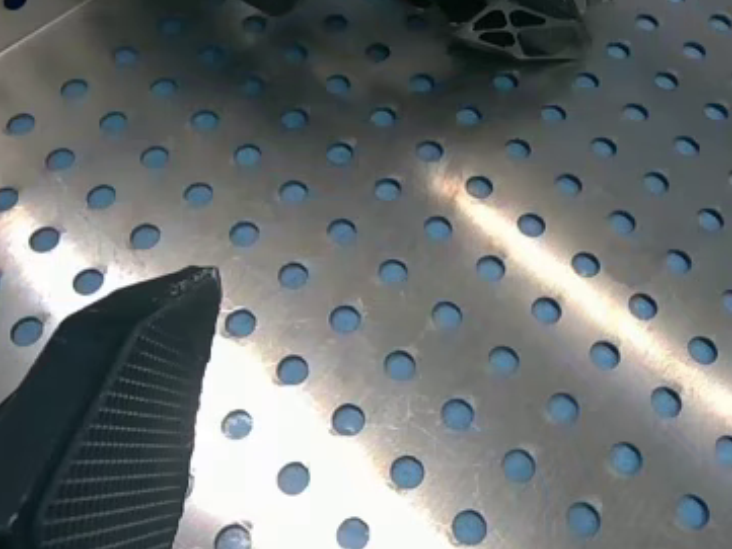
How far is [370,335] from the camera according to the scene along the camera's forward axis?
0.174m

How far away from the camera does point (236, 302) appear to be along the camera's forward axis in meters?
0.175

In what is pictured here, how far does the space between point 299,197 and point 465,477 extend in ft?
0.241

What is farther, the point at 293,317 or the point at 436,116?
the point at 436,116

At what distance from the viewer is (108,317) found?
0.270 feet

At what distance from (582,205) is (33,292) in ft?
0.416

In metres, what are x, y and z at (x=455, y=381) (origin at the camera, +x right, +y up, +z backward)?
(0.019, -0.022, -0.170)

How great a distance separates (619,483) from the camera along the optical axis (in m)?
0.162

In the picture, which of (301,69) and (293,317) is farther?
(301,69)

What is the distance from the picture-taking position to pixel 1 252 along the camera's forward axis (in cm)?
17.8

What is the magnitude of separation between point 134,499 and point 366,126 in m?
0.136

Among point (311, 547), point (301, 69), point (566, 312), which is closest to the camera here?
point (311, 547)

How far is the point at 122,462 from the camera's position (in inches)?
2.93

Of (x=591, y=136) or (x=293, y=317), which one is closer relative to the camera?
(x=293, y=317)

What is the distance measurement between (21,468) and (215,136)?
0.140 metres

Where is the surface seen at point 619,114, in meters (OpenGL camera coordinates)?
(0.067, 0.042, -0.205)

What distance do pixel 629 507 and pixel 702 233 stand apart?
0.229ft

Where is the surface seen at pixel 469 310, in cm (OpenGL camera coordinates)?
(2.3, -0.8, -17.7)

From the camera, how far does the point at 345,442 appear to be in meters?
0.164

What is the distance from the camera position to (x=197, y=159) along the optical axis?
0.628 feet

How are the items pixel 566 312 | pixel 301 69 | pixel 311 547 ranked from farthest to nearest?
pixel 301 69 > pixel 566 312 > pixel 311 547

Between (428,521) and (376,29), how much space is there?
12.7 cm

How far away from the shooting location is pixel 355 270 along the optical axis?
0.181 metres
